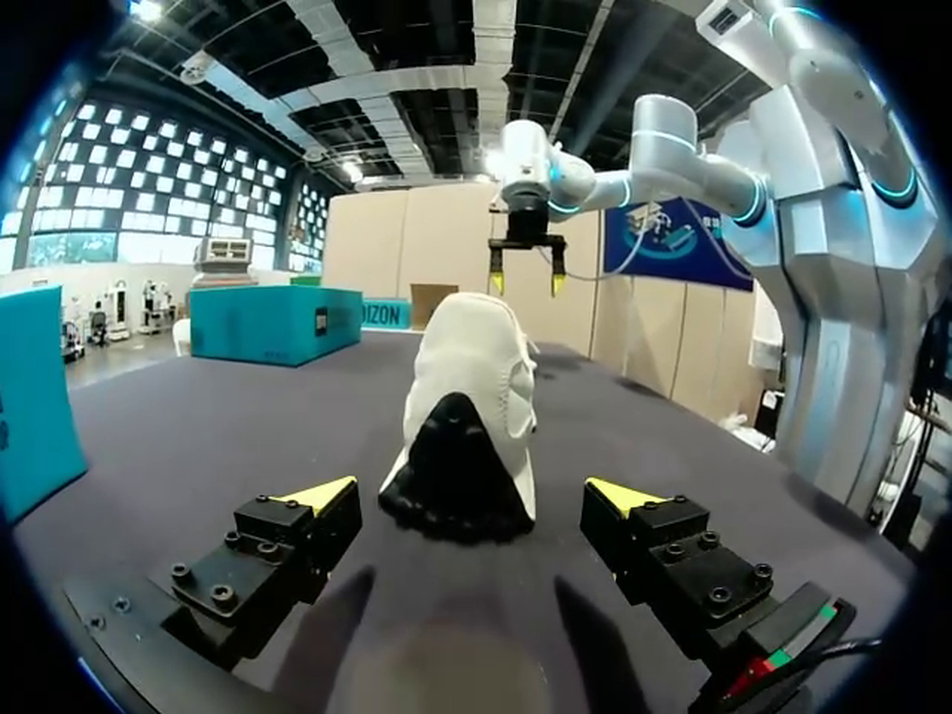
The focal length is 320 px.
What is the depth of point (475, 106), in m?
4.190
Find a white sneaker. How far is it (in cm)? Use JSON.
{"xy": [457, 484], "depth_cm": 14.1}
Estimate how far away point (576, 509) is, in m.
0.180
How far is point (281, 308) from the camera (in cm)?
46.1
